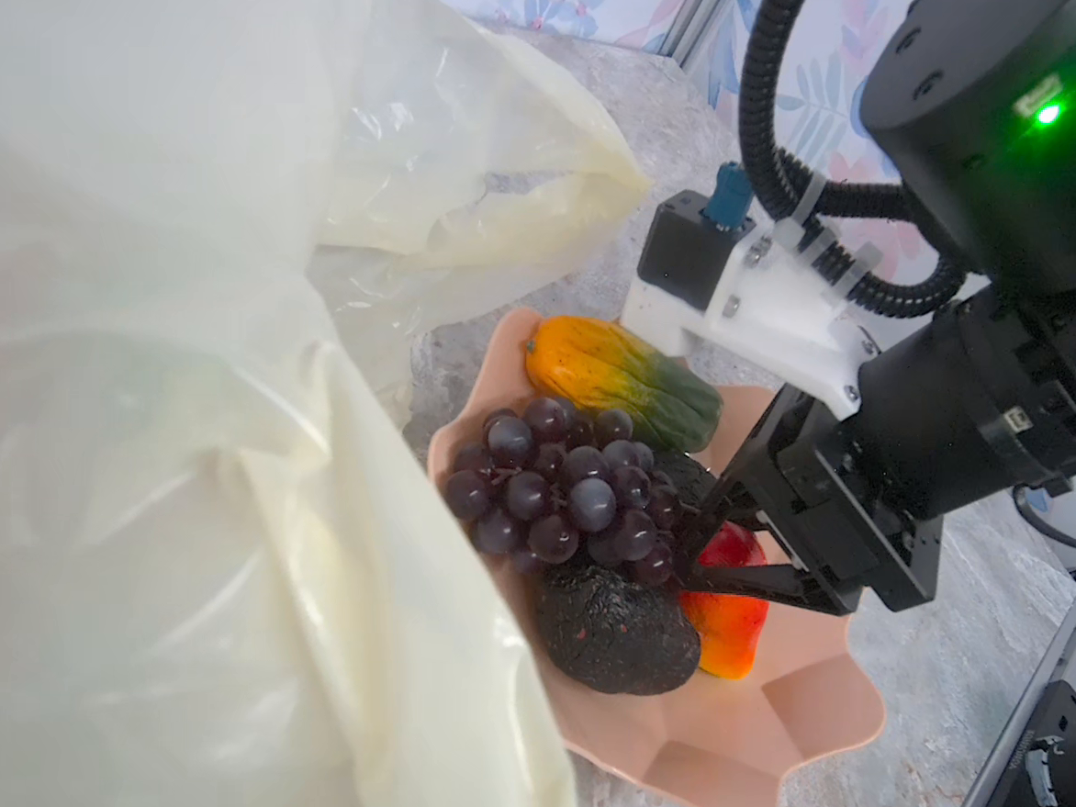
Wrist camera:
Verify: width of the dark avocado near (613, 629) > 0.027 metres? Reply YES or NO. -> YES
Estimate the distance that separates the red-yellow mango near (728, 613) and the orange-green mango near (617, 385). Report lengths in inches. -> 4.6 inches
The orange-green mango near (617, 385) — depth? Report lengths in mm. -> 310 millimetres
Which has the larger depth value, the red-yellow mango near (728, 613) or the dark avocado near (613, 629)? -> the red-yellow mango
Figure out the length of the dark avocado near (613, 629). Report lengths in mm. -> 78 millimetres
